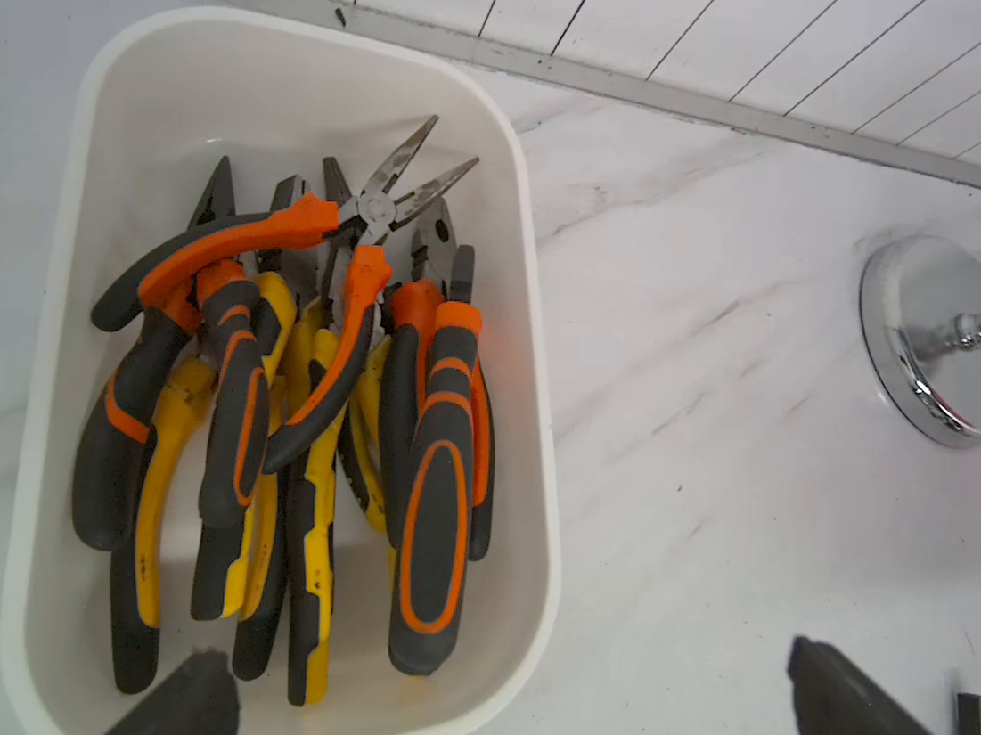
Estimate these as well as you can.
- the move, not forward, that aims the claw at the white plastic storage box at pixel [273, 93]?
- 98 mm left / 56 mm up
- remaining fingertip advance to the white plastic storage box?
- about 218 mm
- Along the tool's pointing axis, how far past the tip is the orange-and-black handle at pixel [119, 423]?
- about 101 mm
- State whether the orange-and-black handle at pixel [119, 423] appears left or right of the gripper.
- left
